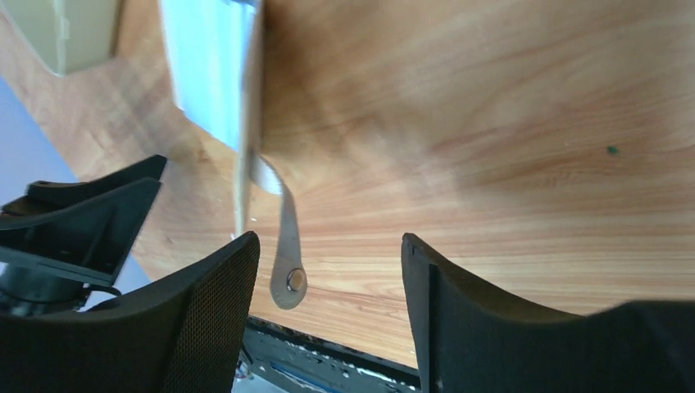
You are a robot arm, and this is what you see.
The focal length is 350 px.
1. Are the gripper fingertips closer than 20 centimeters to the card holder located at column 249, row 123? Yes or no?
yes
